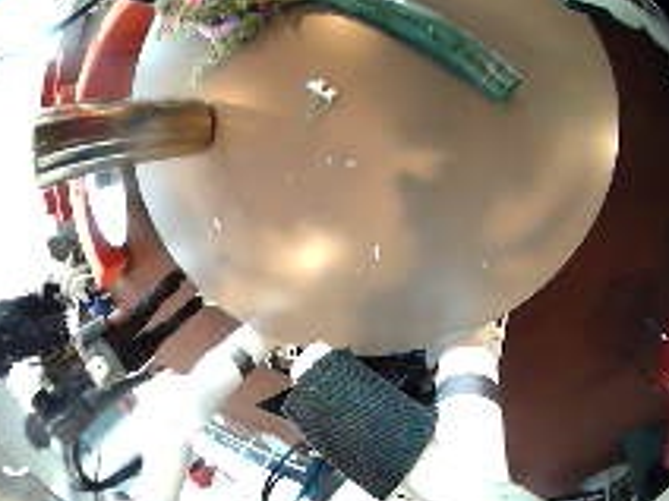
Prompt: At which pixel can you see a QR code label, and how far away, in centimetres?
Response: I can't find the QR code label in this picture.

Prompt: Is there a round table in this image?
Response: yes

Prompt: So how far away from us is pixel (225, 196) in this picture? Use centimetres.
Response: Maybe 40.4cm.

